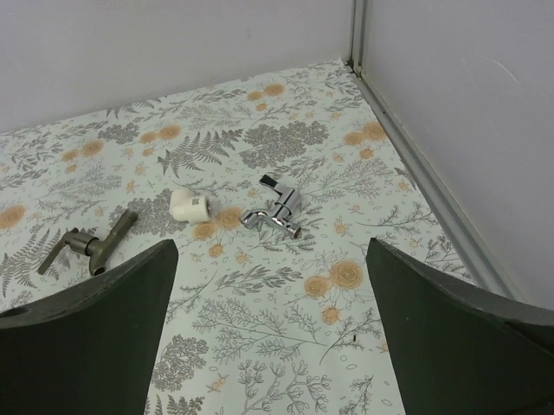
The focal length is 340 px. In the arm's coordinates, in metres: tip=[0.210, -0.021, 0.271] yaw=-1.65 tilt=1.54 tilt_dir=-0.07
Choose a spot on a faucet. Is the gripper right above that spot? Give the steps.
Faucet: at (275, 216)
Where the gripper would land: (304, 374)
Offset right in the picture ≈ -0.026 m
Offset up in the picture ≈ 0.196 m
Picture right, in the arm's axes = (cos(yaw), sin(yaw)) = (cos(-1.65), sin(-1.65)) = (-0.079, -0.997)
Picture up, in the arm's axes = (-sin(yaw), cos(yaw)) = (0.997, -0.079)
Move = offset right × picture right + offset up × picture up = -0.026 × (-0.079, -0.997) + 0.196 × (0.997, -0.079) = (0.197, 0.010) m
Target = tip + move = (0.210, -0.021) + (0.197, 0.010) = (0.407, -0.011) m
Distance to move = √(0.197² + 0.010²) = 0.197 m
Lined up (within 0.02 m)? 0.197 ≥ 0.02, so no
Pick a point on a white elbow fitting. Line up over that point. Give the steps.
White elbow fitting: at (189, 207)
Where the gripper would land: (304, 374)
Offset right in the picture ≈ -0.143 m
Offset up in the picture ≈ 0.208 m
Picture right, in the arm's axes = (cos(yaw), sin(yaw)) = (cos(-1.65), sin(-1.65)) = (-0.079, -0.997)
Picture up, in the arm's axes = (-sin(yaw), cos(yaw)) = (0.997, -0.079)
Move = offset right × picture right + offset up × picture up = -0.143 × (-0.079, -0.997) + 0.208 × (0.997, -0.079) = (0.219, 0.126) m
Target = tip + move = (0.210, -0.021) + (0.219, 0.126) = (0.429, 0.105) m
Distance to move = √(0.219² + 0.126²) = 0.253 m
Lined up before moving (within 0.02 m)? 0.253 ≥ 0.02, so no
